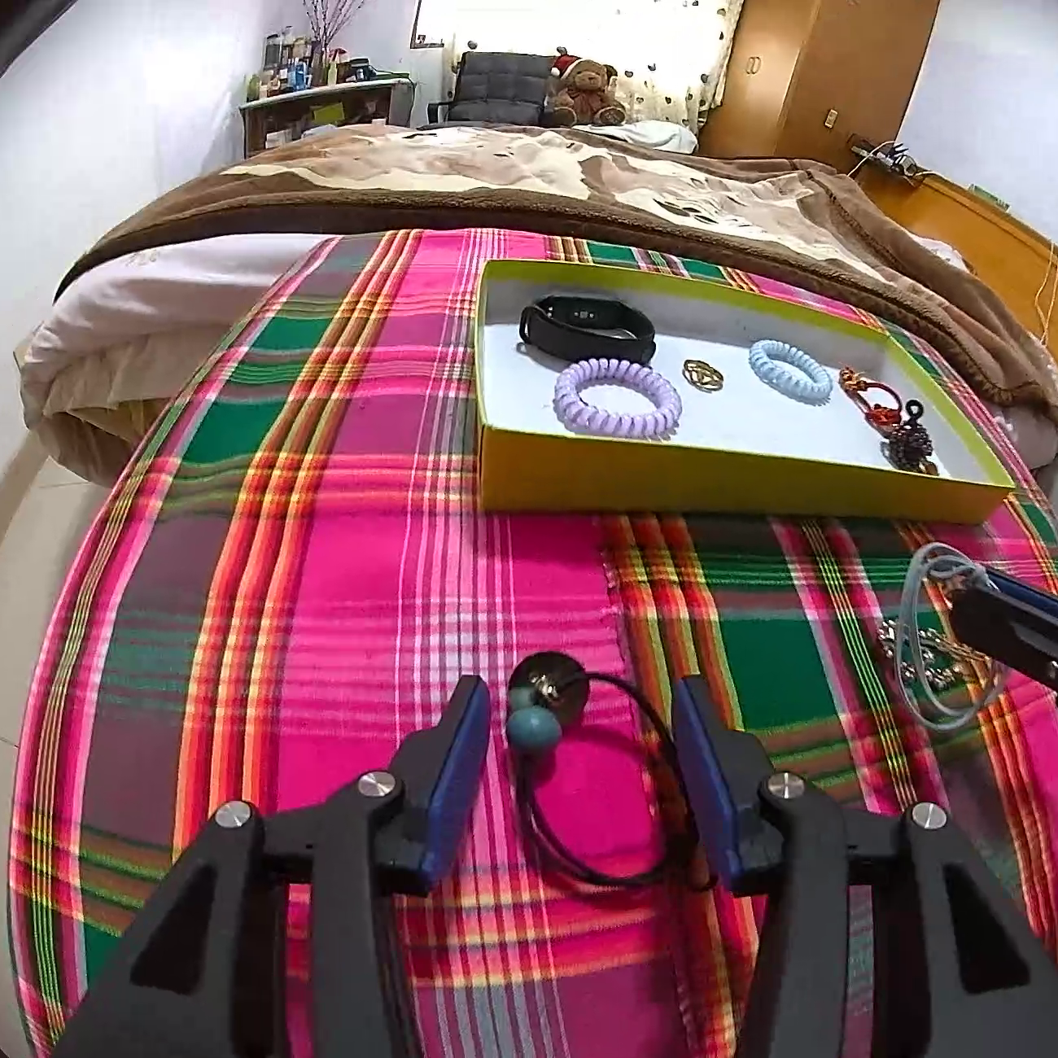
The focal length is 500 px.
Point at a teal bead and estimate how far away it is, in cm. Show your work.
Location: (534, 732)
Edges: (507, 738), (559, 723)
Span in pixels = √((559 - 507)² + (738 - 723)²) = 54 px
True span ≈ 1.2 cm
Depth = focal length × true span / span in pixels = 500 × 1.2 / 54 = 11.1 cm
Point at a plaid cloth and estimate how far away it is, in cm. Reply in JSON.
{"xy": [281, 592], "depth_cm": 12.9}
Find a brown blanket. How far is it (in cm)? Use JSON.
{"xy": [791, 222], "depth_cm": 98.0}
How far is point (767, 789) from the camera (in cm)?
7.2
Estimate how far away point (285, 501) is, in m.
0.15
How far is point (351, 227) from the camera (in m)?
0.40
